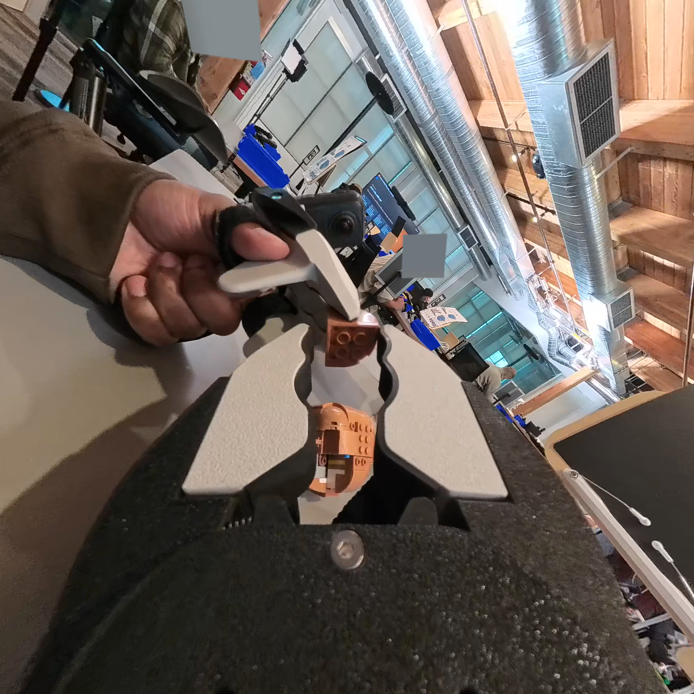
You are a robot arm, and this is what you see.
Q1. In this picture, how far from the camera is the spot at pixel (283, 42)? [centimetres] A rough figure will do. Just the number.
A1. 416

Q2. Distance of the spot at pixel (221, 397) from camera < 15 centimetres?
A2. Yes

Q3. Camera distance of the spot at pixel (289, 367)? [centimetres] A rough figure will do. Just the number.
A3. 10

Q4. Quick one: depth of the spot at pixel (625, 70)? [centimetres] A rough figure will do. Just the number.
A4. 249

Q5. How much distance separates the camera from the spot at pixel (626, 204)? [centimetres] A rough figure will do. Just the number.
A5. 344

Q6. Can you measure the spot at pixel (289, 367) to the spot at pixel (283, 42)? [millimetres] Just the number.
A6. 6026

